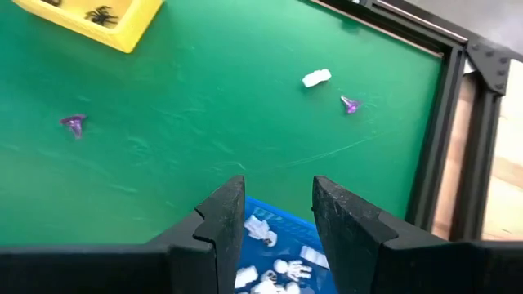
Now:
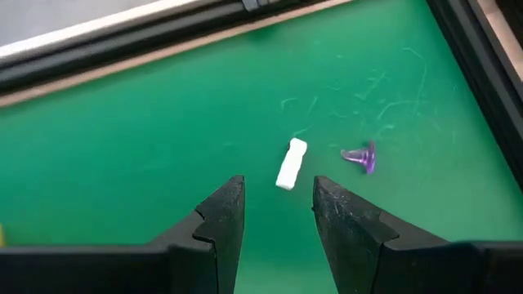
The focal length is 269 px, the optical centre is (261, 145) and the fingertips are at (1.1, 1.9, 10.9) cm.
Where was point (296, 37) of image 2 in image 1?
[364, 36]
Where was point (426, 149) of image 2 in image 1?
[383, 127]
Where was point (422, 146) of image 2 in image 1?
[383, 125]
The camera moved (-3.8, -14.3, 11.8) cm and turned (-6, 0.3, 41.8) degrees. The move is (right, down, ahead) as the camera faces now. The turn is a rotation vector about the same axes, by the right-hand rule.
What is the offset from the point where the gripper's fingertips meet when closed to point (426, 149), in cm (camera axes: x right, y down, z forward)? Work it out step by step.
Same point in image 1: (383, 127)
Lens distortion: small
Corrected for the turn = (383, 127) rotated by (6, -0.3, -41.8) degrees = (331, 22)
Parallax in y = 22 - 149 = -127 px
Pixels from centre = 22 - 145 = -123 px
Depth = (focal length · move down - pixels from centre · move ahead) / parallax = (269 · (-14.3) - (-123) · 11.8) / (-127) = (-3846.7 - (-1451.4)) / (-127) = -2395.3 / (-127) = 18.9 cm
Right of the camera = (x - centre x) · depth / focal length = (426 - 261) · 18.9 / 269 = 11.6 cm
Down from the camera = (y - centre y) · depth / focal length = (149 - 145) · 18.9 / 269 = 0.3 cm
Offset = (right, down, depth) - fingertips = (11.6, 0.3, 18.9) - (1.1, 1.9, 10.9) = (10.5, -1.6, 8.0) cm
If I closed now, would that point be between the fingertips? no
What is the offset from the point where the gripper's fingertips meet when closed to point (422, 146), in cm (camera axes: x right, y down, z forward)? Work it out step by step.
Same point in image 1: (383, 125)
Lens distortion: small
Corrected for the turn = (383, 125) rotated by (6, -0.3, -41.8) degrees = (329, 20)
Parallax in y = 20 - 146 = -126 px
Pixels from centre = 20 - 145 = -125 px
Depth = (focal length · move down - pixels from centre · move ahead) / parallax = (269 · (-14.3) - (-125) · 11.8) / (-126) = (-3846.7 - (-1475)) / (-126) = -2371.7 / (-126) = 18.8 cm
Right of the camera ≈ 11.4 cm
Down from the camera ≈ 0.1 cm
Offset = (right, down, depth) - fingertips = (11.4, 0.1, 18.8) - (1.1, 1.9, 10.9) = (10.3, -1.8, 7.9) cm
If I closed now, would that point be between the fingertips? no
